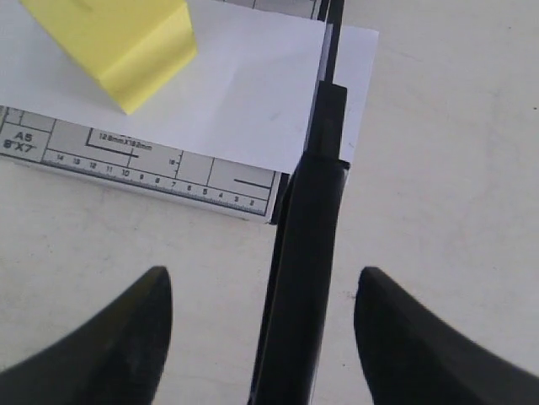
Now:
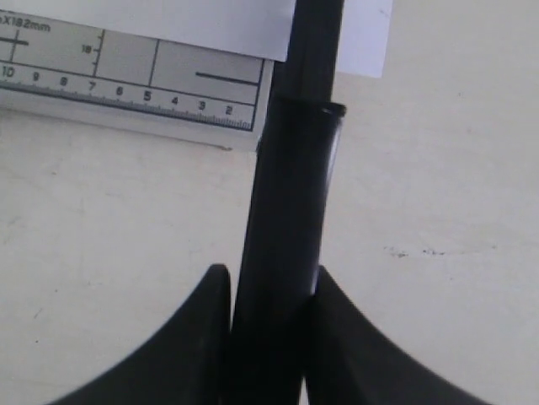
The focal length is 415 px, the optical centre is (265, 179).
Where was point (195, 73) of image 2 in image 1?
[234, 180]
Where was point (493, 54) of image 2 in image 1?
[421, 169]
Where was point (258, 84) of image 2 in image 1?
[270, 188]
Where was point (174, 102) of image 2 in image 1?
[220, 196]
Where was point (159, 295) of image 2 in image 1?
[196, 313]
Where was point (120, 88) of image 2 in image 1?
[189, 186]
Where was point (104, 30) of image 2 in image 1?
[182, 151]
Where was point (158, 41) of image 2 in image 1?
[214, 159]
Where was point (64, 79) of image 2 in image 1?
[158, 179]
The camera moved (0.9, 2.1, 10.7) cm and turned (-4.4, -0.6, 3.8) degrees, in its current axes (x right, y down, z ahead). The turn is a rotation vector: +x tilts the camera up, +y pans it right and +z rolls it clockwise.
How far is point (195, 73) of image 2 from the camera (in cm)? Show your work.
Match in image 1: (234, 180)
Lens distortion: small
Without the rotation = (234, 180) rotated by (4.4, 0.6, -3.8) degrees = (237, 150)
Disparity in y = 150 - 73 = 77 px
Pixels from centre = 150 - 179 = -29 px
Depth = (focal length * move down - pixels from centre * move ahead) / disparity = (415 * 2.1 - (-29) * 10.7) / 77 = (871.5 - (-310.3)) / 77 = 1181.8 / 77 = 15.3 cm
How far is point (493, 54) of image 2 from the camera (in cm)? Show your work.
Match in image 1: (421, 169)
Lens distortion: small
Without the rotation = (421, 169) rotated by (4.4, 0.6, -3.8) degrees = (425, 126)
Disparity in y = 126 - 54 = 72 px
Pixels from centre = 126 - 179 = -53 px
Depth = (focal length * move down - pixels from centre * move ahead) / disparity = (415 * 2.1 - (-53) * 10.7) / 72 = (871.5 - (-567.1)) / 72 = 1438.6 / 72 = 20.0 cm
